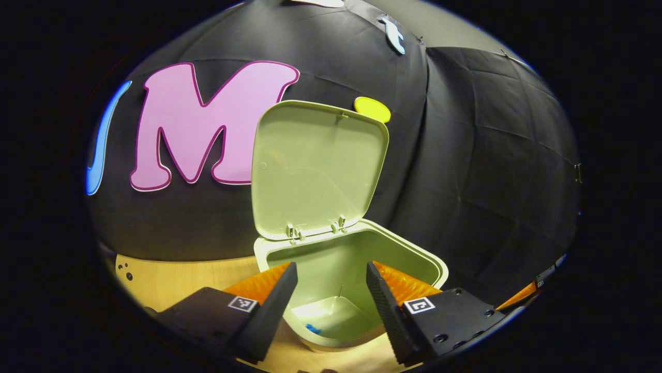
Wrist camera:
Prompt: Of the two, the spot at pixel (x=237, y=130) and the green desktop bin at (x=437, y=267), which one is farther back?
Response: The spot at pixel (x=237, y=130).

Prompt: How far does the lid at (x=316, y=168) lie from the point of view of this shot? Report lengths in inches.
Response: Around 8.2 in.

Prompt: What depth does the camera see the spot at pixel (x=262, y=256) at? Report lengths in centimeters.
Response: Around 17.9 cm.

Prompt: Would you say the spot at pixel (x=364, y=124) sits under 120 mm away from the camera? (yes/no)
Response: No.

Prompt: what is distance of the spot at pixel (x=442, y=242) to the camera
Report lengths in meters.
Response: Around 0.598 m.

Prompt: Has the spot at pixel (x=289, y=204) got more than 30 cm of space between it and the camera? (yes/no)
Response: No.

